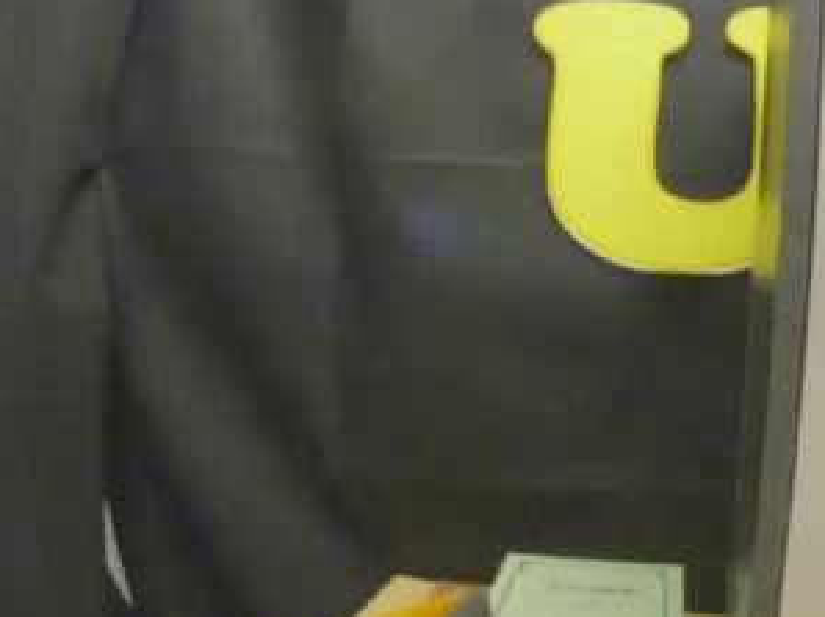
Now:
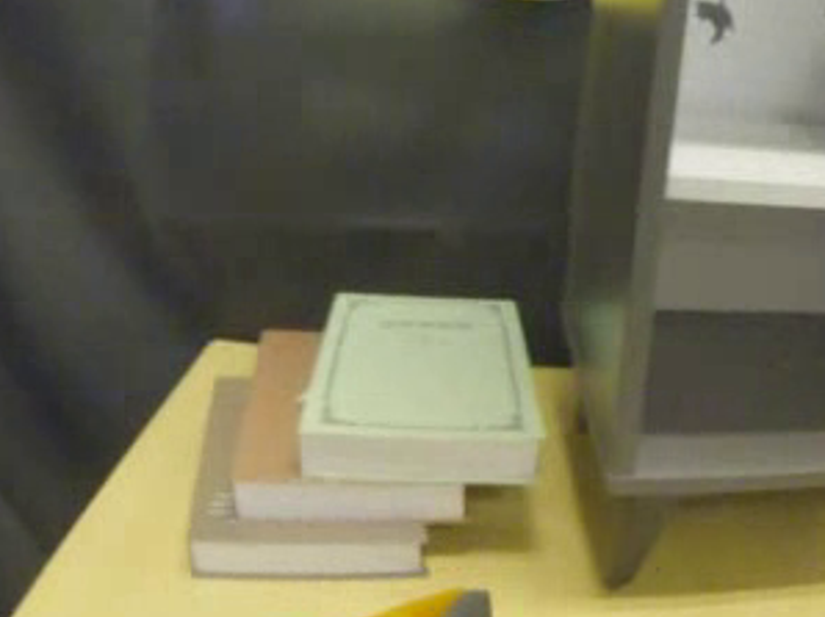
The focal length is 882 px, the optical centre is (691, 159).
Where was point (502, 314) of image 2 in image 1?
[667, 579]
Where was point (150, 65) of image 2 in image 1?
[331, 328]
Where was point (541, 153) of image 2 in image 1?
[720, 417]
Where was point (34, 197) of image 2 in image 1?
[222, 441]
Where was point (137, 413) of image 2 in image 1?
out of view
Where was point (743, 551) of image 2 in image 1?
out of view
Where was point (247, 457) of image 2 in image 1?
out of view
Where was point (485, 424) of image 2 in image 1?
out of view
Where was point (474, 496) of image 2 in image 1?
out of view
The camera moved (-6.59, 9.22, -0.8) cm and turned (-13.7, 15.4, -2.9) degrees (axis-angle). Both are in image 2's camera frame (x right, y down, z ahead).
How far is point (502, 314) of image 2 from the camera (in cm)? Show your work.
Same point in image 1: (667, 579)
Lens distortion: too large to triangulate
Depth ~ 79.8 cm
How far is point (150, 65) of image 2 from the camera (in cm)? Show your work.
Same point in image 1: (331, 328)
Lens distortion: too large to triangulate
Depth ~ 78.4 cm
